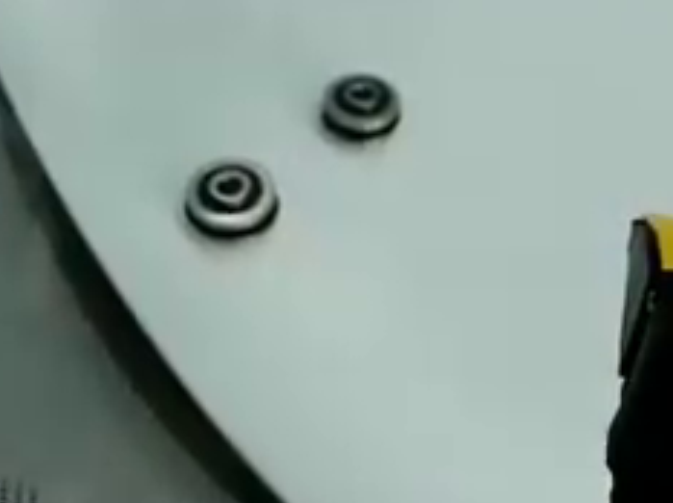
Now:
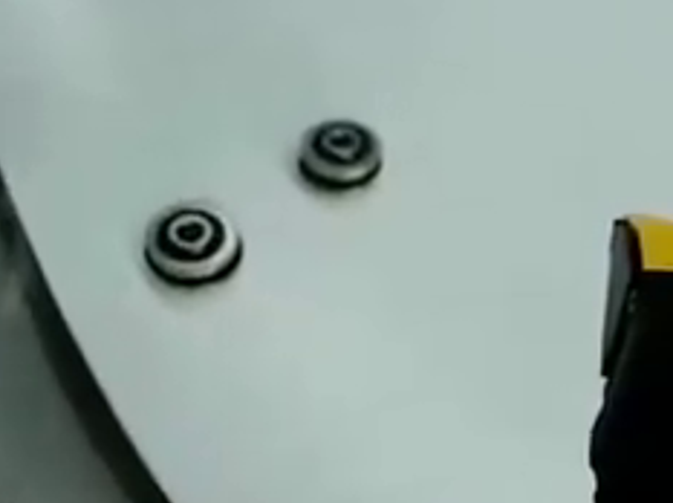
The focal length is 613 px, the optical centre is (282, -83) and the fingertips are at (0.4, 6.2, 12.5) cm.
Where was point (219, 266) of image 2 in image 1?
[257, 218]
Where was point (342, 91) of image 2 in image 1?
[354, 50]
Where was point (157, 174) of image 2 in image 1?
[187, 135]
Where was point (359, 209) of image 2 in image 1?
[382, 159]
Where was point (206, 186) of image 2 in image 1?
[239, 143]
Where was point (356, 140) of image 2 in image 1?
[376, 93]
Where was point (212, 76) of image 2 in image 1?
[229, 40]
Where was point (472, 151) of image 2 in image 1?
[482, 103]
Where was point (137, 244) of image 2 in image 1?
[177, 199]
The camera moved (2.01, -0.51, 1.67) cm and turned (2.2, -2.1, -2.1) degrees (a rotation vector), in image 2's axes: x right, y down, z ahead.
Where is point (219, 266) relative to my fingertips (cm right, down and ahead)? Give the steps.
Match in image 1: (257, 218)
Lens distortion: too large to triangulate
Depth ~ 23.0 cm
Right of the camera ~ -2.7 cm
Down from the camera ~ 14.8 cm
From the fingertips = (right, down, depth) - fingertips = (-2.7, 14.8, 23.0) - (0.4, 6.2, 12.5) = (-3.1, 8.6, 10.5) cm
Between the fingers? no
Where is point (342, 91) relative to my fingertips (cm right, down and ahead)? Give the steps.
Match in image 1: (354, 50)
Lens distortion: small
Corrected for the turn = (354, 50) rotated by (-2.2, 2.1, 2.1) degrees = (372, 79)
Parallax in x = 372 - 342 = 30 px
Pixels from centre = 372 - 282 = 90 px
Depth = (focal length * move right - pixels from centre * move ahead) / parallax = (613 * 2.01 - 90 * 1.67) / 30 = (1232.13 - 150.3) / 30 = 1081.83 / 30 = 36.1 cm
Right of the camera ~ 3.6 cm
Down from the camera ~ 10.5 cm
From the fingertips = (right, down, depth) - fingertips = (3.6, 10.5, 36.1) - (0.4, 6.2, 12.5) = (3.2, 4.3, 23.6) cm
Between the fingers? no
